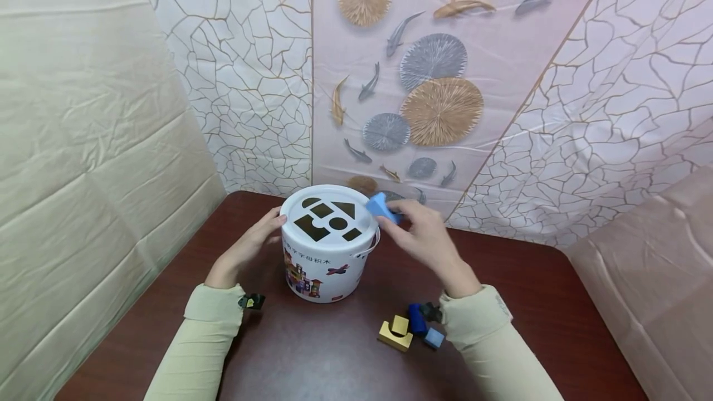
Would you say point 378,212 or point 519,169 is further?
point 519,169

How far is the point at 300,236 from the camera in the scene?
0.455m

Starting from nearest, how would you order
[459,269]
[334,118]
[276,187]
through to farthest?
[459,269] → [334,118] → [276,187]

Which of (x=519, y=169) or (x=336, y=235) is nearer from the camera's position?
(x=336, y=235)

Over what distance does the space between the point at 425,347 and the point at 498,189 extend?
41.8cm

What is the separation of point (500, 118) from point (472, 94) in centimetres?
8.2

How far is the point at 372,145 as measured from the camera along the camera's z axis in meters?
0.602

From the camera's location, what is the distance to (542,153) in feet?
1.800

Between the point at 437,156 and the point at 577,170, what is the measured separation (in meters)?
0.284

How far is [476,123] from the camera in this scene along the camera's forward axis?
524 millimetres

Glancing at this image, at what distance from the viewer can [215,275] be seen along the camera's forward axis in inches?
17.24

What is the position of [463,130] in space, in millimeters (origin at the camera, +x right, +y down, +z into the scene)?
(227, -154, 539)

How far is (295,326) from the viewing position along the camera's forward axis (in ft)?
1.751

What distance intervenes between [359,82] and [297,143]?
227 mm

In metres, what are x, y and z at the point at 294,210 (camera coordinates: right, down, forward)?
(-0.104, 0.021, 0.500)

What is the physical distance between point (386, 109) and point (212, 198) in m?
0.551

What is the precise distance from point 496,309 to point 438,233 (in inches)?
5.06

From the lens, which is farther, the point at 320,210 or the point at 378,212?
the point at 320,210

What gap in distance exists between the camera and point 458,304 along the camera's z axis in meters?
0.357

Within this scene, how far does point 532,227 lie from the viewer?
2.353 ft

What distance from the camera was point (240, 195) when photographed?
0.825 m

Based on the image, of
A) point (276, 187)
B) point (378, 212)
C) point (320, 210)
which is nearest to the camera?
point (378, 212)

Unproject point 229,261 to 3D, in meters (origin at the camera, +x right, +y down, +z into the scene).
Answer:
(-0.198, 0.111, 0.439)
